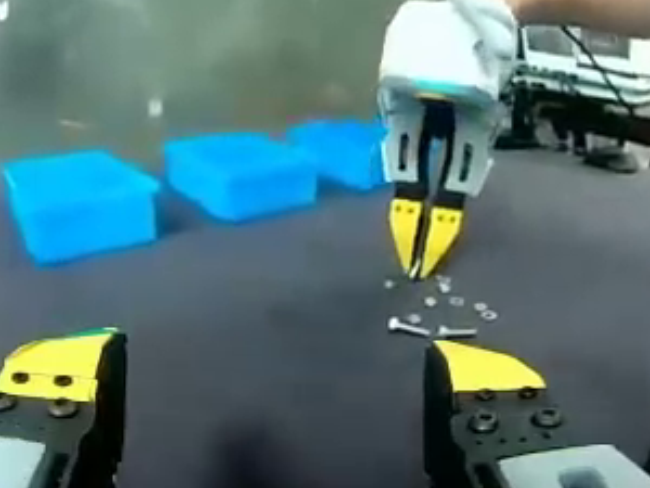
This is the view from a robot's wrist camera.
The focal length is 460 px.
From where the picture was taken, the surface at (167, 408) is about 202 millimetres away.
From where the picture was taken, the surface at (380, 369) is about 242 millimetres away.
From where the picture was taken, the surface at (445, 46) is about 231 millimetres away.
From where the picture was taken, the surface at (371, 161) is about 521 millimetres away.
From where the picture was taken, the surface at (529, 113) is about 797 millimetres away.
